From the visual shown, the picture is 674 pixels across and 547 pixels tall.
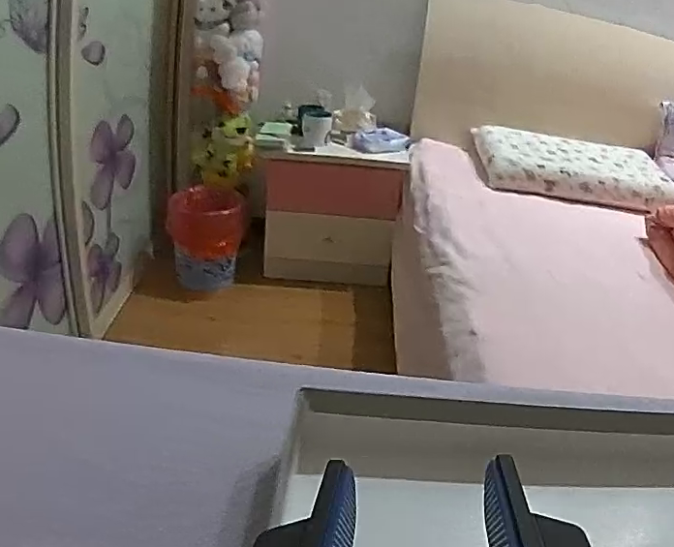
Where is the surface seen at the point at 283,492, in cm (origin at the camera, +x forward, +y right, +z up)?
(24.7, -2.5, -9.4)

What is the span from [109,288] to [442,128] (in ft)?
4.081

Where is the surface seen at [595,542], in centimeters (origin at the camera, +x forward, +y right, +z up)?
(24.3, 12.0, -12.7)

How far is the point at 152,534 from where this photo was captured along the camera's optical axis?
23.7 centimetres

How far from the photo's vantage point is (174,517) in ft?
0.815

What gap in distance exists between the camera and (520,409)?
0.290 m

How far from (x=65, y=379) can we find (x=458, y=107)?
6.288 ft

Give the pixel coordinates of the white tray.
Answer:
(564,421)

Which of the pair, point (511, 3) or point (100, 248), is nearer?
point (100, 248)

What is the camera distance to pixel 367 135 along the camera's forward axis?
1.999 m

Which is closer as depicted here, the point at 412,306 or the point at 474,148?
the point at 412,306

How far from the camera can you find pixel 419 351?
1264 millimetres

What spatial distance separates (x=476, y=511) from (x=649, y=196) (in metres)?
1.704

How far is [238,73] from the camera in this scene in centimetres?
190.5

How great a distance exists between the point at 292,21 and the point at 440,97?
1.949 feet

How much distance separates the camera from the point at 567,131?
6.672ft

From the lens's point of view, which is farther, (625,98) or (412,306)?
(625,98)

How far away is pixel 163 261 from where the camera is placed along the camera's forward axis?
2.120m
